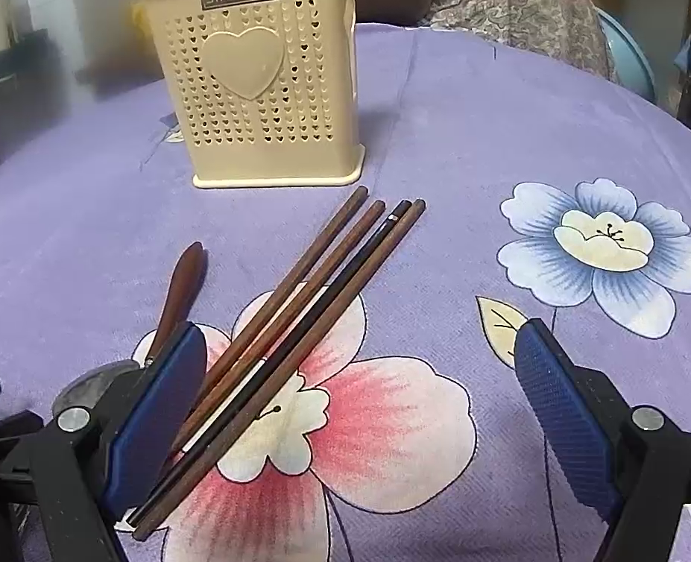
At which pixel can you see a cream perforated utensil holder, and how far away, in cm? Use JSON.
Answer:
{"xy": [270, 86], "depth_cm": 27.7}

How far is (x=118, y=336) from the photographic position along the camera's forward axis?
229mm

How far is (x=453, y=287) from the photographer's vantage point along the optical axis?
0.236 m

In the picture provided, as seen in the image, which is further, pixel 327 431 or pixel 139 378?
pixel 327 431

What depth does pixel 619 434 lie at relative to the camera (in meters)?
0.072

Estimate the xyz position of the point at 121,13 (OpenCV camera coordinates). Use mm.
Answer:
(-632, -704, 990)

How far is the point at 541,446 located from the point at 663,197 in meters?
0.216

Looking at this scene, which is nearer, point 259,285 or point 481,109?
point 259,285

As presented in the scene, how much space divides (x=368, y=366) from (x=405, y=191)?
0.145 m

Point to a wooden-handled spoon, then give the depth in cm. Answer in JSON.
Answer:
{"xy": [185, 281], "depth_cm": 24.5}

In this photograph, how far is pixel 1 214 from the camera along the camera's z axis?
0.344 m

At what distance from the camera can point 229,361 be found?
0.692 ft

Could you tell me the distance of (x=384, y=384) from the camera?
19.6cm

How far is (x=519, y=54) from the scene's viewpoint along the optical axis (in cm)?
51.1

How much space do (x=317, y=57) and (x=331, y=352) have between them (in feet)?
0.585

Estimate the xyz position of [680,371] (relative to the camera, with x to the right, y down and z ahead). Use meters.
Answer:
(0.154, 0.050, 0.171)

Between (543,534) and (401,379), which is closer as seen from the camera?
(543,534)

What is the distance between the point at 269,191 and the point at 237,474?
0.696 ft

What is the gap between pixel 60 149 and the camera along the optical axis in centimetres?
44.2
